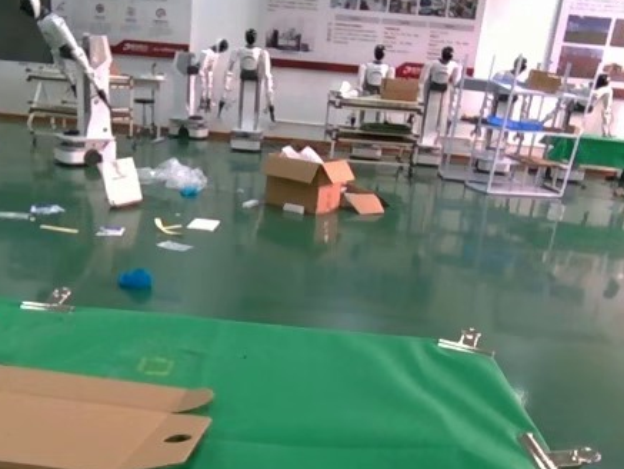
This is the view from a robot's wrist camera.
Query: How much greater is the camera distance to the point at column 286, row 290 than to the point at column 589, row 428? [m] Round it.
Result: 1.0
Query: What margin of depth does the point at column 527, row 208 have over the point at column 573, row 288? [m] Round it.
Result: 1.9
Query: Roughly how far is the point at column 563, row 358 from the point at column 527, row 208 in the actual scene? [m] Round it.
Result: 3.0
Query: Between the point at column 563, row 358 and the point at column 549, row 276, which is at greater depth?
Result: point at column 549, row 276
Query: depth of the point at column 260, row 76
[m] Round it.
Result: 6.3
